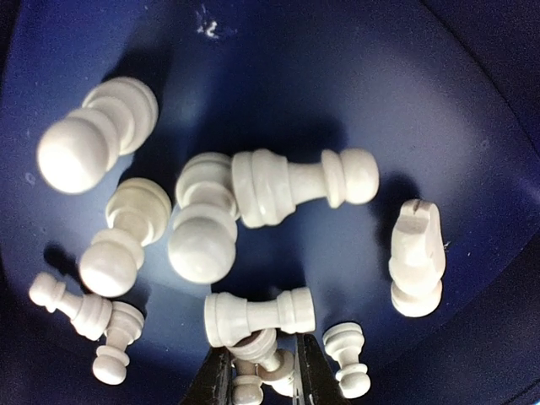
Query: fingers -> the small pawn at (271, 185): lateral, vertical, depth?
Result: It's 0.2 centimetres to the right, 6.5 centimetres up and 0.6 centimetres back.
